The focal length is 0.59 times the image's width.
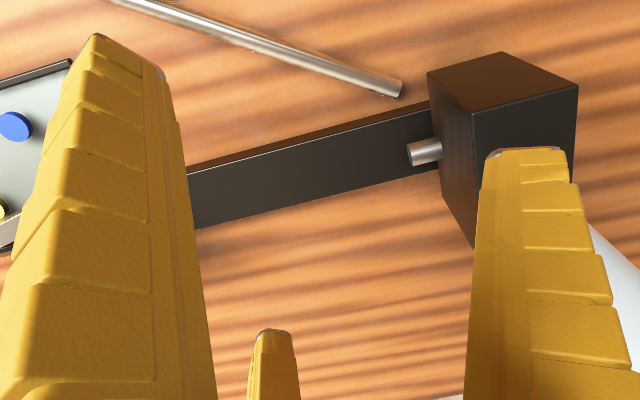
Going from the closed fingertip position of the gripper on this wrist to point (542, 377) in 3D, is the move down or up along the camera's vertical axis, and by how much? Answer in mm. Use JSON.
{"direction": "down", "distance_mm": 24}

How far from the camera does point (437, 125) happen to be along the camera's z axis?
308mm

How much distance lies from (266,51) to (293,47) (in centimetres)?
2.1

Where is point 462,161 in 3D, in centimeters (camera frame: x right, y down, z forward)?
(9.7, -2.6, 26.2)

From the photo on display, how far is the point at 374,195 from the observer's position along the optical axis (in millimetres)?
386

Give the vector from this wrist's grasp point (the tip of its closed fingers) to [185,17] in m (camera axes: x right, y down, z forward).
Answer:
(-0.096, -0.139, 0.148)

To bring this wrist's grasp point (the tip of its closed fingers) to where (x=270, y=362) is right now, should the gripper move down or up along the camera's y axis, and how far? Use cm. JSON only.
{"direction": "down", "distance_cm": 5.4}

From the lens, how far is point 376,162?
0.34 m

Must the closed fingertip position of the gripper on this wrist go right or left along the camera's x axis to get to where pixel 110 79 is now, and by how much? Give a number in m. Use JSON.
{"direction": "left", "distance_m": 0.042}

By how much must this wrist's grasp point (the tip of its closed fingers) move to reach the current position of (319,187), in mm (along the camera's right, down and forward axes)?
(3, -16, 221)

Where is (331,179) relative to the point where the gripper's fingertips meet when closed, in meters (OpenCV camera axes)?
(0.014, -0.023, 0.217)

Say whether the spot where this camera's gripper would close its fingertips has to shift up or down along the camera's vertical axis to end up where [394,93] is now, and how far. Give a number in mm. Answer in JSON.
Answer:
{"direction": "up", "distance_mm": 92}

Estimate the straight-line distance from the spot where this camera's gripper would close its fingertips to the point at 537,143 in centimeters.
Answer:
16.7

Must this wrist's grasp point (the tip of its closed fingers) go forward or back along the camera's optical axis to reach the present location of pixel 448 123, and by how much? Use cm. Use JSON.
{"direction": "forward", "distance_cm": 13.7}

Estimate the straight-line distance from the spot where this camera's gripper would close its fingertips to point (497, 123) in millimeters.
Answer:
145

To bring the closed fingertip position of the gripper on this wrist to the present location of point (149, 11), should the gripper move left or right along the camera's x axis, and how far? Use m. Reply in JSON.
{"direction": "left", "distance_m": 0.121}

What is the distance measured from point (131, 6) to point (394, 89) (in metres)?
0.21

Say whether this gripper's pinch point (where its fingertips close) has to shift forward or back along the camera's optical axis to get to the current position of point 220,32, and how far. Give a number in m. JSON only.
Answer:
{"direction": "forward", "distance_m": 0.154}

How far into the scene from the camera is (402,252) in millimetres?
425
